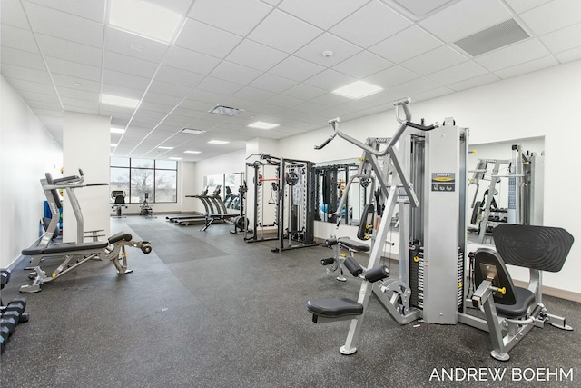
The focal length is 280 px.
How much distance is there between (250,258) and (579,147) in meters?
4.85

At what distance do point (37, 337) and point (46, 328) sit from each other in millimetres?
172

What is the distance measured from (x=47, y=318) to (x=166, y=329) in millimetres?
1253

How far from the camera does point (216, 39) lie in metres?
2.90

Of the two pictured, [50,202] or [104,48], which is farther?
[50,202]

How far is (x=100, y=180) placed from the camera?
5.65 m

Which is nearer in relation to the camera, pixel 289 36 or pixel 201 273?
pixel 289 36

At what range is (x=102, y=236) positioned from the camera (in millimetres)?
5465

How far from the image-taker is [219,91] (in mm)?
4430

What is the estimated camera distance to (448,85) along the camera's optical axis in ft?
13.3

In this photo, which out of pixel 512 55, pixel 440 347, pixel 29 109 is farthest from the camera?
pixel 29 109

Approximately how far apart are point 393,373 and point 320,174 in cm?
520

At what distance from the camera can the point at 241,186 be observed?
27.6 ft

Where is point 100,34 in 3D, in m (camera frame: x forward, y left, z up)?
(2.81, 1.91, 1.60)

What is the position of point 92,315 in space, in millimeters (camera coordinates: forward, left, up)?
(2787, 1978, -1213)

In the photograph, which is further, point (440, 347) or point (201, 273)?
point (201, 273)

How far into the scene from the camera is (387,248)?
516cm

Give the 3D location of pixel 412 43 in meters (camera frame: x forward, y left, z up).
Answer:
(2.93, -1.28, 1.58)

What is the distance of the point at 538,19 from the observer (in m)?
2.51

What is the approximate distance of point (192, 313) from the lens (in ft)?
9.41

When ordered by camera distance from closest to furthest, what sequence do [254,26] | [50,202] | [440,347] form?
[440,347]
[254,26]
[50,202]

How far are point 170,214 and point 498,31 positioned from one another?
13887 mm

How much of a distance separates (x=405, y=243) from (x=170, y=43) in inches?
126
